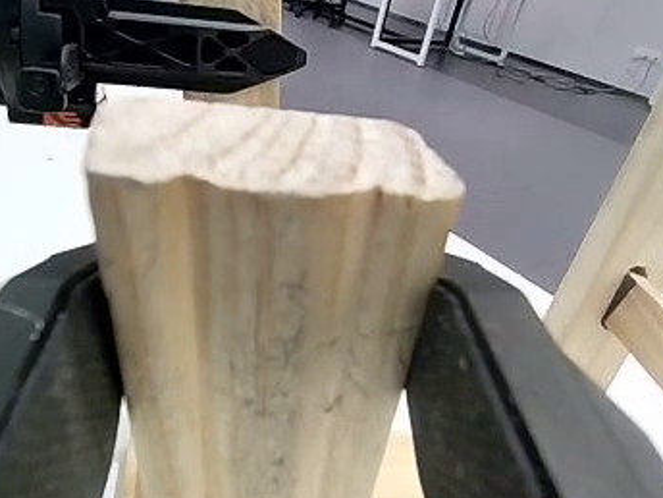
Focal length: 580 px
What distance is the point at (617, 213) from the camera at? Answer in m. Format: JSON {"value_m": 0.239}
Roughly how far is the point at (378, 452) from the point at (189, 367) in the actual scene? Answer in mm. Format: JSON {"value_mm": 37}
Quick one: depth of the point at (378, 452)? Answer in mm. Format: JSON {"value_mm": 99}
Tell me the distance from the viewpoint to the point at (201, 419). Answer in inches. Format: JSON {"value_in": 3.4}
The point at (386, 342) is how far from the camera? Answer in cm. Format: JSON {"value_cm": 8.5}
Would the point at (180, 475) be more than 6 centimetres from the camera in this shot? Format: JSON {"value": true}
